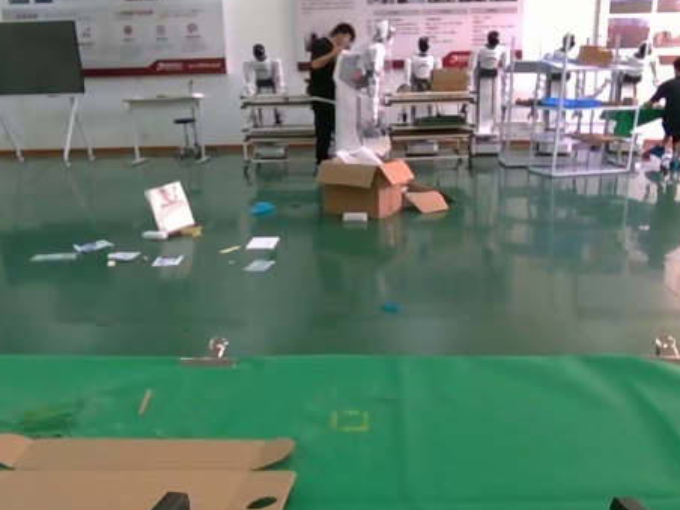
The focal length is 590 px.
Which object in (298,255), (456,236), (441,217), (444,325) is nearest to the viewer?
(444,325)

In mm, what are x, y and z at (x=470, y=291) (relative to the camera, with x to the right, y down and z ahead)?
(722, 200, 3244)

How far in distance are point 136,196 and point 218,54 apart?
8.222 feet

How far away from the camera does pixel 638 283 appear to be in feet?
11.129

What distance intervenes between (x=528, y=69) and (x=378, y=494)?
6.708 m

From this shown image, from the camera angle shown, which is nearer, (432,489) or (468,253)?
(432,489)

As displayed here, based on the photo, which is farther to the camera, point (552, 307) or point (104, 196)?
point (104, 196)

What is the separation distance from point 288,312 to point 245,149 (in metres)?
4.141

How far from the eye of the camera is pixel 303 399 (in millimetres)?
671

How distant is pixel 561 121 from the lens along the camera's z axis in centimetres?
624.5

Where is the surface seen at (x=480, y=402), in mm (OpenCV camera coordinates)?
(157, 165, 651)

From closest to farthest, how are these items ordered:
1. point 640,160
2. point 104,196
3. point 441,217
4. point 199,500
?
point 199,500 < point 441,217 < point 104,196 < point 640,160

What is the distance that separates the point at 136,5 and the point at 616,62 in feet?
17.411

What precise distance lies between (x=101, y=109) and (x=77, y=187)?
6.090 ft

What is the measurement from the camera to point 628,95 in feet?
20.595

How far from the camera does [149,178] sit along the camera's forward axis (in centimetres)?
591.4

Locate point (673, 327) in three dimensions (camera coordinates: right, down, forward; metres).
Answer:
(1.666, 0.362, 2.863)

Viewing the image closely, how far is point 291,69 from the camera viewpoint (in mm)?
6966

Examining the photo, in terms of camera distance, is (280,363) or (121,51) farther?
(121,51)

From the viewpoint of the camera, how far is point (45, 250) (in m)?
3.852

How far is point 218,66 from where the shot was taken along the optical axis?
695.7cm

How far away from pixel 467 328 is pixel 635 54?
205.90 inches

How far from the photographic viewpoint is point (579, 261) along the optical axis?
146.84 inches
